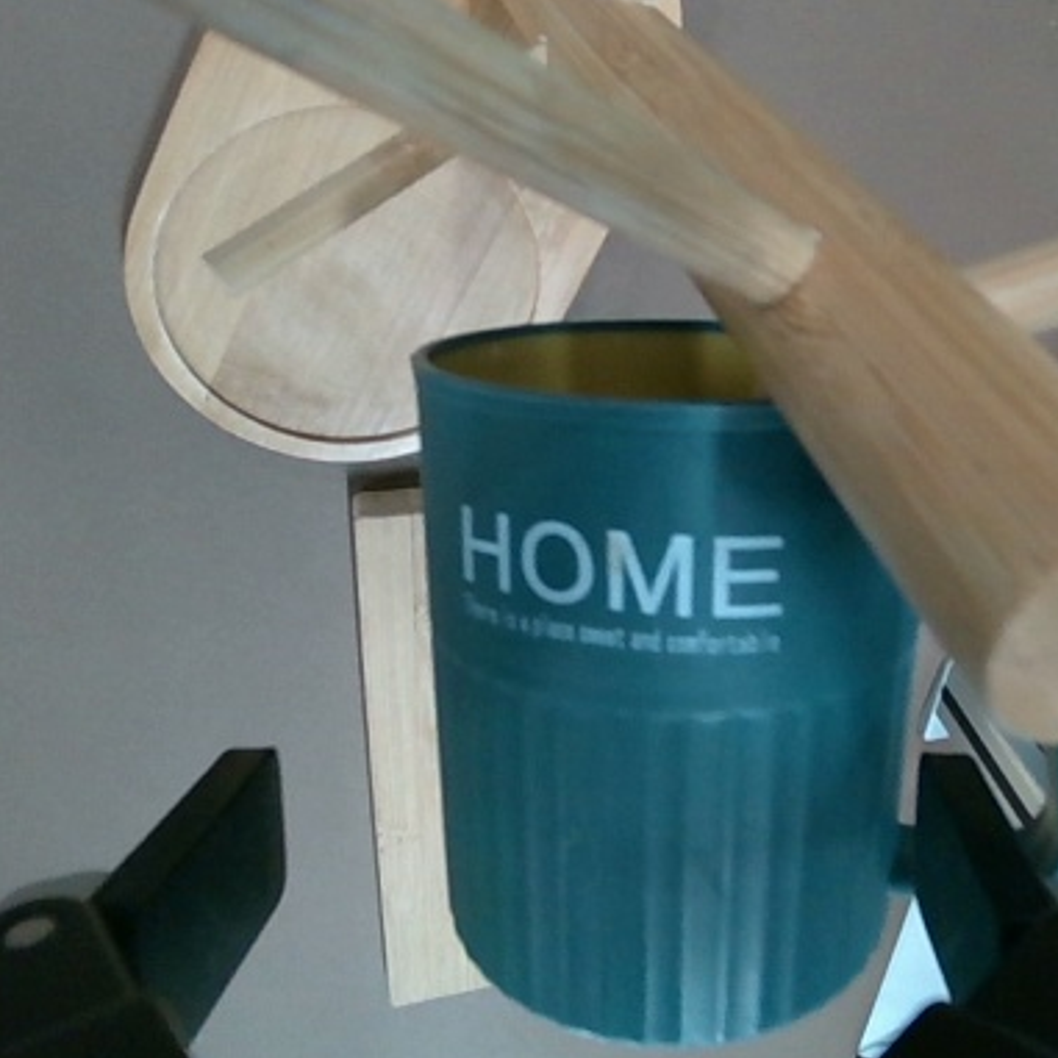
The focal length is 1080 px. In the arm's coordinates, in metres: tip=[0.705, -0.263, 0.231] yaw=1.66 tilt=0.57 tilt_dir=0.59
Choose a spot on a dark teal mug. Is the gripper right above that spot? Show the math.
Dark teal mug: at (665, 673)
Spot straight below the gripper: (599, 816)
Gap right in the image ≈ 0.008 m
Gap up in the image ≈ 0.038 m
Image right, in the arm's axes = (cos(yaw), sin(yaw)) = (cos(1.66), sin(1.66)) = (-0.089, 0.996)
Image up, in the arm's axes = (-sin(yaw), cos(yaw)) = (-0.996, -0.089)
Move = gap right × image right + gap up × image up = 0.008 × (-0.089, 0.996) + 0.038 × (-0.996, -0.089) = (-0.039, 0.005) m
Target = tip + move = (0.705, -0.263) + (-0.039, 0.005) = (0.666, -0.258) m
Distance to move = √((-0.039)² + 0.005²) = 0.039 m
Lined up (within 0.02 m)? 0.039 ≥ 0.02, so no
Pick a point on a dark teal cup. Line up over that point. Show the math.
Dark teal cup: at (665, 801)
Spot straight below the gripper: (599, 816)
Gap right in the image ≈ 0.006 m
Gap up in the image ≈ 0.022 m
Image right, in the arm's axes = (cos(yaw), sin(yaw)) = (cos(1.66), sin(1.66)) = (-0.089, 0.996)
Image up, in the arm's axes = (-sin(yaw), cos(yaw)) = (-0.996, -0.089)
Move = gap right × image right + gap up × image up = 0.006 × (-0.089, 0.996) + 0.022 × (-0.996, -0.089) = (-0.022, 0.004) m
Target = tip + move = (0.705, -0.263) + (-0.022, 0.004) = (0.683, -0.259) m
Distance to move = √((-0.022)² + 0.004²) = 0.022 m
Lined up before the move (within 0.02 m)? 0.022 ≥ 0.02, so no
